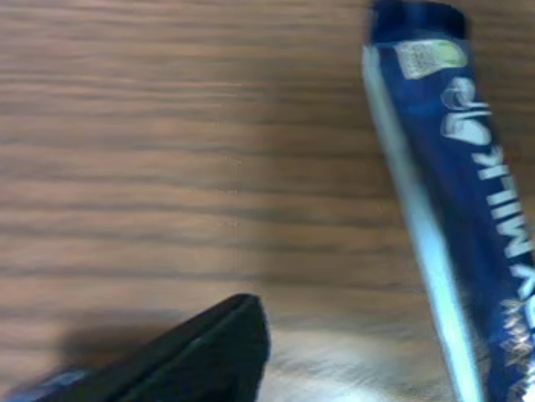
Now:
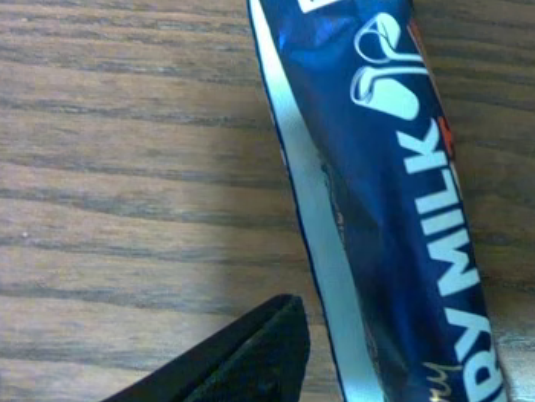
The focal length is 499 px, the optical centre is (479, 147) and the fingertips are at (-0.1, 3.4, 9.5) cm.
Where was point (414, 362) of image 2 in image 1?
[492, 302]
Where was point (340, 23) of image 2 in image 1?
[432, 86]
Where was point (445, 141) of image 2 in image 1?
[506, 158]
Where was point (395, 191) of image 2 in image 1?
[472, 192]
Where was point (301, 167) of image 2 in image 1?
[407, 178]
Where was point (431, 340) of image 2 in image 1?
[503, 286]
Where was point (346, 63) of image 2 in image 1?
[437, 111]
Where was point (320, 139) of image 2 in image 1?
[422, 160]
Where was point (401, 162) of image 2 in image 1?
[475, 173]
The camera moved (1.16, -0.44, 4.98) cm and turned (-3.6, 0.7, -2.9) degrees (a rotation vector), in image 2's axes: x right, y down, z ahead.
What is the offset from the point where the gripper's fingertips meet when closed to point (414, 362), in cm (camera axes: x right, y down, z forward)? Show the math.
In image 1: (492, 302)
Lens distortion: small
Corrected for the turn = (492, 302) rotated by (3.6, -0.7, 2.9) degrees = (479, 269)
Shift in y = 269 - 362 = -93 px
Pixels from centre = 269 - 147 = 122 px
Depth = (focal length × move down - pixels from centre × move ahead) / shift = (499 × (-0.44) - 122 × 4.98) / (-93) = (-219.56 - 607.56) / (-93) = -827.12 / (-93) = 8.9 cm
Right of the camera = (x - centre x) × depth / focal length = (414 - 479) × 8.9 / 499 = -1.2 cm
Down from the camera = (y - centre y) × depth / focal length = (362 - 147) × 8.9 / 499 = 3.8 cm
From the fingertips = (right, down, depth) - fingertips = (-1.2, 3.8, 8.9) - (-0.1, 3.4, 9.5) = (-1.1, 0.4, -0.6) cm
Would closing now pinch that exact spot? yes
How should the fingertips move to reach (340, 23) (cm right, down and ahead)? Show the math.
In image 1: (432, 86)
Lens distortion: small
Corrected for the turn = (432, 86) rotated by (3.6, -0.7, 2.9) degrees = (429, 51)
Shift in x = 429 - 340 = 89 px
Pixels from centre = 429 - 479 = -50 px
Depth = (focal length × move right - pixels from centre × move ahead) / shift = (499 × 1.16 - (-50) × 4.98) / 89 = (578.84 - (-249)) / 89 = 827.84 / 89 = 9.3 cm
Right of the camera = (x - centre x) × depth / focal length = (340 - 479) × 9.3 / 499 = -2.6 cm
Down from the camera = (y - centre y) × depth / focal length = (23 - 147) × 9.3 / 499 = -2.3 cm
From the fingertips = (right, down, depth) - fingertips = (-2.6, -2.3, 9.3) - (-0.1, 3.4, 9.5) = (-2.5, -5.7, -0.2) cm
Would closing now pinch that exact spot? no
